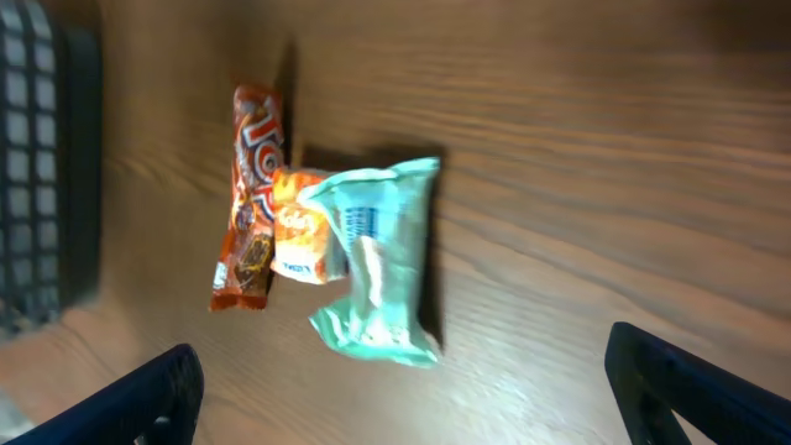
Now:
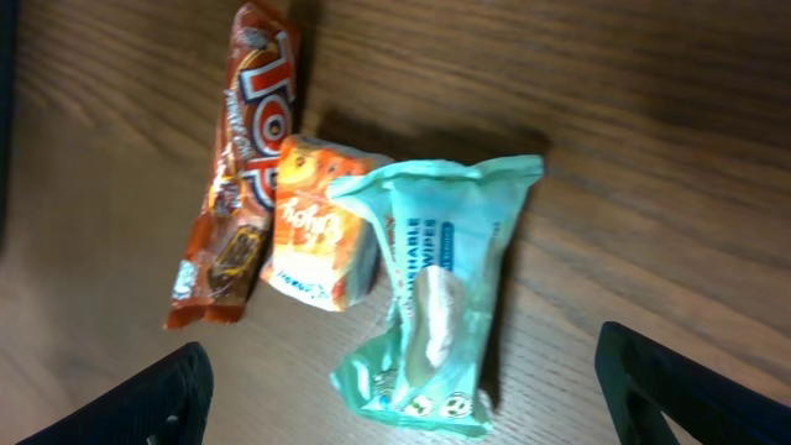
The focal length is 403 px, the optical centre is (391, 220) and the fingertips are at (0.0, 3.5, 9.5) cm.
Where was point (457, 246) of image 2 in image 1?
[380, 222]
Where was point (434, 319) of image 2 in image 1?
[372, 274]
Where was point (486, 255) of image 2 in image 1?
[398, 226]
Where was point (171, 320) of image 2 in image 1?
[213, 304]
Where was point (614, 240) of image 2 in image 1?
[494, 208]
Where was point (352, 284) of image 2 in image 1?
[330, 265]
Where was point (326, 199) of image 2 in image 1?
[301, 205]
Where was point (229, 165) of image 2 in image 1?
[242, 192]
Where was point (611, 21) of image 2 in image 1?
[468, 62]
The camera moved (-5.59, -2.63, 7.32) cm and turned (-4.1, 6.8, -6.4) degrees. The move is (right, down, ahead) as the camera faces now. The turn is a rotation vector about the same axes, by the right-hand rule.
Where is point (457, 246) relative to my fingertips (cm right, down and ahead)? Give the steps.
In image 1: (380, 222)
Lens distortion: small
With the camera's turn undone = (380, 222) rotated by (4.1, -6.8, 6.4) degrees = (333, 189)
Shift in x = 333 - 457 = -124 px
Pixels from centre = 333 - 391 = -58 px
Depth = (focal length * move right - pixels from centre * move ahead) / shift = (403 * (-5.59) - (-58) * 7.32) / (-124) = (-2252.77 - (-424.56)) / (-124) = -1828.21 / (-124) = 14.7 cm
Right of the camera = (x - centre x) * depth / focal length = (457 - 391) * 14.7 / 403 = 2.4 cm
Down from the camera = (y - centre y) * depth / focal length = (246 - 220) * 14.7 / 403 = 0.9 cm
From the fingertips = (right, down, depth) - fingertips = (2.4, 0.9, 14.7) - (0.0, 3.5, 9.5) = (2.4, -2.6, 5.2) cm
Would closing now pinch that exact spot? no
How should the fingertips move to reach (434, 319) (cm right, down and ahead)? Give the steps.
In image 1: (372, 274)
Lens distortion: small
With the camera's turn undone = (372, 274) rotated by (4.1, -6.8, 6.4) degrees = (320, 240)
Shift in x = 320 - 434 = -114 px
Pixels from centre = 320 - 391 = -71 px
Depth = (focal length * move right - pixels from centre * move ahead) / shift = (403 * (-5.59) - (-71) * 7.32) / (-114) = (-2252.77 - (-519.72)) / (-114) = -1733.05 / (-114) = 15.2 cm
Right of the camera = (x - centre x) * depth / focal length = (434 - 391) * 15.2 / 403 = 1.6 cm
Down from the camera = (y - centre y) * depth / focal length = (319 - 220) * 15.2 / 403 = 3.7 cm
From the fingertips = (right, down, depth) - fingertips = (1.6, 3.7, 15.2) - (0.0, 3.5, 9.5) = (1.6, 0.2, 5.7) cm
Would closing now pinch that exact spot? no
